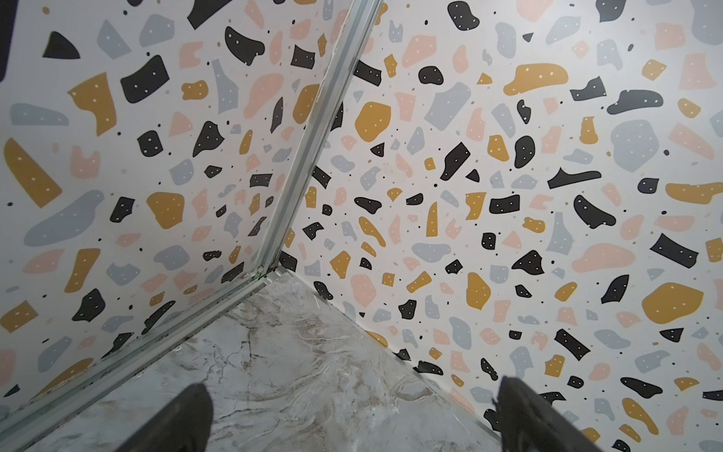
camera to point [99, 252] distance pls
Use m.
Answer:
0.319 meters.
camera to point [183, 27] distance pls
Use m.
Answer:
0.278 meters.
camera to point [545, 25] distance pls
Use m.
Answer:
0.416 meters.
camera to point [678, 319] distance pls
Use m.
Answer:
0.446 meters.
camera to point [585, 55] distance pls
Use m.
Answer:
0.410 meters.
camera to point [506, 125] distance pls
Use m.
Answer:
0.459 meters.
